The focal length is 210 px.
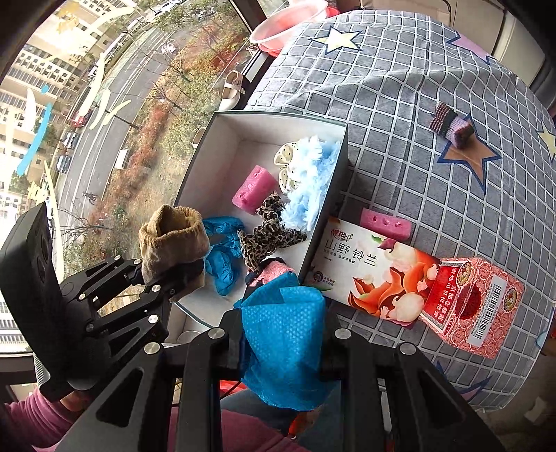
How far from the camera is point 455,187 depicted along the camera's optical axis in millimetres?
252

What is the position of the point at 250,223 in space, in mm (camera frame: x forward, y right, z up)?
(349, -49, 24)

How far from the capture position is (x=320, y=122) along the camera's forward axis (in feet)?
0.78

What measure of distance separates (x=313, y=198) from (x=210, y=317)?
212mm

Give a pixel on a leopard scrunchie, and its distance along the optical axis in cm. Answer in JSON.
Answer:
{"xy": [271, 233], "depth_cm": 29.0}

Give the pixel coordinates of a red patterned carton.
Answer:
(476, 309)

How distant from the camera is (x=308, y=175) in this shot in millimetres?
264

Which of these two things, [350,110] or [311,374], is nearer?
[311,374]

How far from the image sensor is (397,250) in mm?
220

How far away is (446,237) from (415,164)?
0.408 ft

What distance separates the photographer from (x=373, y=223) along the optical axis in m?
0.25

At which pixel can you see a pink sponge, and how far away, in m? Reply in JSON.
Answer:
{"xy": [251, 189], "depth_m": 0.306}

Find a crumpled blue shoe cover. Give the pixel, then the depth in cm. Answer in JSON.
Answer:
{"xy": [285, 313], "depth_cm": 8.2}

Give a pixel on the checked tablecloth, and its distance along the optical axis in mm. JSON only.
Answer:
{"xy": [399, 87], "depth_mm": 278}

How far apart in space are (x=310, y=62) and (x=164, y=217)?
0.45m

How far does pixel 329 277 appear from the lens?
0.798ft

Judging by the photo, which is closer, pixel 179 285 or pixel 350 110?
pixel 179 285

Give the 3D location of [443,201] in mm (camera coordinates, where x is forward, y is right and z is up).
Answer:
(258, 251, 56)

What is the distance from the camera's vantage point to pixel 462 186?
0.810 feet

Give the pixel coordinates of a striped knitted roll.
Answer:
[451,125]

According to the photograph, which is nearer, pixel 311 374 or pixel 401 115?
pixel 311 374

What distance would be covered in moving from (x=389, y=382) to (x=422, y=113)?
0.41m

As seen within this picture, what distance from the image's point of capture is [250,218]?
35.0 centimetres
